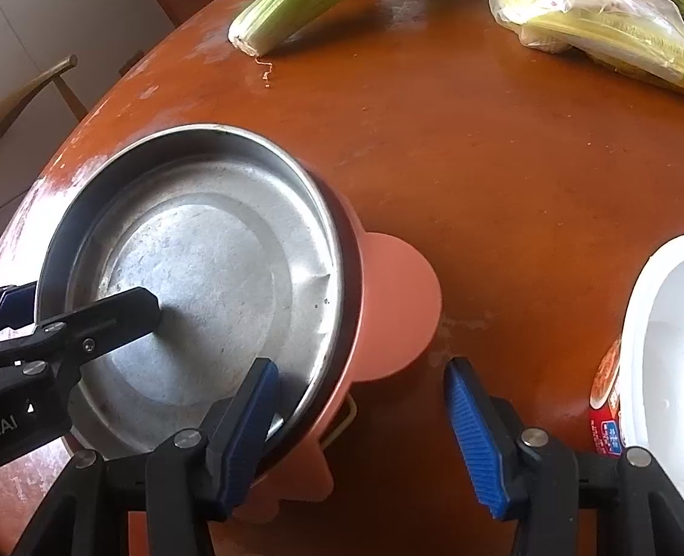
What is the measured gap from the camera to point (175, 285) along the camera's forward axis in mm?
141

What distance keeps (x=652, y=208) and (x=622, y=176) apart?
0.03 meters

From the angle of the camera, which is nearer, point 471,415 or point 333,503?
point 471,415

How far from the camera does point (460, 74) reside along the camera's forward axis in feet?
0.71

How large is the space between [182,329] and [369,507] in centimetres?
9.8

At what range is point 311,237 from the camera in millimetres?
135

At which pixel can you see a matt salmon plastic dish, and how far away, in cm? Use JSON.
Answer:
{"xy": [398, 306], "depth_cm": 11.1}

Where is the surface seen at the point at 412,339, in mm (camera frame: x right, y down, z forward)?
(21, 18, 106)

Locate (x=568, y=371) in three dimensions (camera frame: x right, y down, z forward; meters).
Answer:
(0.092, 0.039, 0.128)

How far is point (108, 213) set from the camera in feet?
0.49

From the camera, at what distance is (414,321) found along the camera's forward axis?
0.11 meters

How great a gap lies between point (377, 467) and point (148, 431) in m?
0.09

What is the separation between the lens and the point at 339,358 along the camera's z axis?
0.11 metres

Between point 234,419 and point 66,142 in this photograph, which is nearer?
point 234,419

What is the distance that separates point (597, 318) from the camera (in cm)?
13.5

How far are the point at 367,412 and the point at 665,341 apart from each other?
0.13 metres

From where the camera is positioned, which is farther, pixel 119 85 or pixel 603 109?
pixel 119 85

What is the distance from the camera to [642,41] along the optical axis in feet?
0.54
